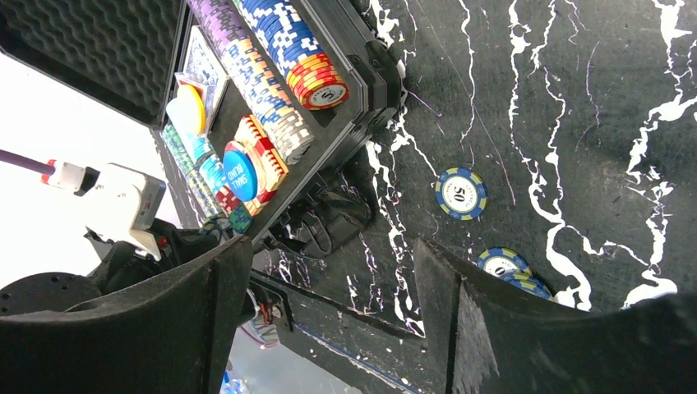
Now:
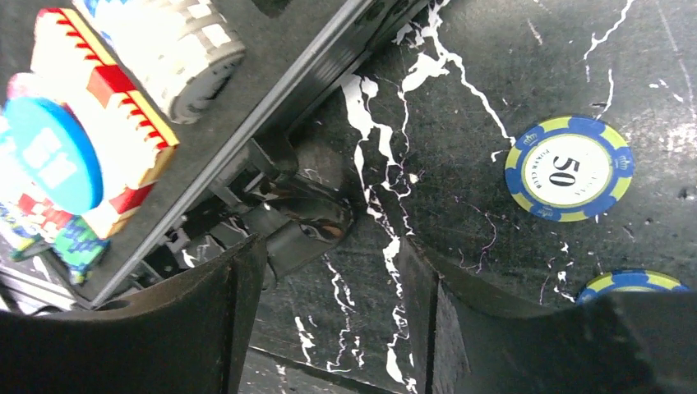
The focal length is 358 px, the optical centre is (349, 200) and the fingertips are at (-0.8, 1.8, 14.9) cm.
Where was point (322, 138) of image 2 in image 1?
[358, 171]
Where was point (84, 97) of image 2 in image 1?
[254, 151]
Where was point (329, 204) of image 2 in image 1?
[358, 205]
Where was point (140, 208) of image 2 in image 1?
[270, 201]
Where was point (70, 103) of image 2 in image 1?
[248, 153]
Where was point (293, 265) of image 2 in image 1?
[342, 239]
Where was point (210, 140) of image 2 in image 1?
[301, 171]
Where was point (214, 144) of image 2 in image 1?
[302, 173]
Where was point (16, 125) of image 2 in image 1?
[226, 162]
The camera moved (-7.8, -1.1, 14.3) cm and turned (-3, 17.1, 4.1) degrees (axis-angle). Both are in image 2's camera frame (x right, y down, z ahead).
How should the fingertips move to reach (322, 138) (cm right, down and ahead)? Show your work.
Match in image 1: (358, 171)
Lens distortion: small
Without the rotation = (358, 171) rotated by (3, -17.1, -4.1) degrees = (245, 154)
Parallax in x = 245 - 322 = -77 px
Pixels from centre = 245 - 349 = -104 px
Depth = (focal length * move right - pixels from centre * move ahead) / parallax = (358 * (-7.8) - (-104) * 14.3) / (-77) = (-2792.4 - (-1487.2)) / (-77) = -1305.2 / (-77) = 17.0 cm
Right of the camera = (x - centre x) * depth / focal length = (322 - 349) * 17.0 / 358 = -1.3 cm
Down from the camera = (y - centre y) * depth / focal length = (138 - 200) * 17.0 / 358 = -2.9 cm
From the fingertips = (right, down, depth) - fingertips = (-1.3, -2.9, 17.0) - (-0.8, 1.8, 14.9) = (-0.5, -4.7, 2.1) cm
Would the fingertips close on that exact spot? no
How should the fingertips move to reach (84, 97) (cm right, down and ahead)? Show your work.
Match in image 1: (254, 151)
Lens distortion: small
Without the rotation = (254, 151) rotated by (3, -17.1, -4.1) degrees = (119, 135)
Parallax in y = 135 - 97 = 38 px
Pixels from centre = 135 - 200 = -65 px
Depth = (focal length * move down - pixels from centre * move ahead) / parallax = (358 * (-1.1) - (-65) * 14.3) / 38 = (-393.8 - (-929.5)) / 38 = 535.7 / 38 = 14.1 cm
Right of the camera: about -10.6 cm
Down from the camera: about -4.1 cm
From the fingertips = (right, down, depth) - fingertips = (-10.6, -4.1, 14.1) - (-0.8, 1.8, 14.9) = (-9.8, -5.9, -0.8) cm
Would the fingertips close on that exact spot? no
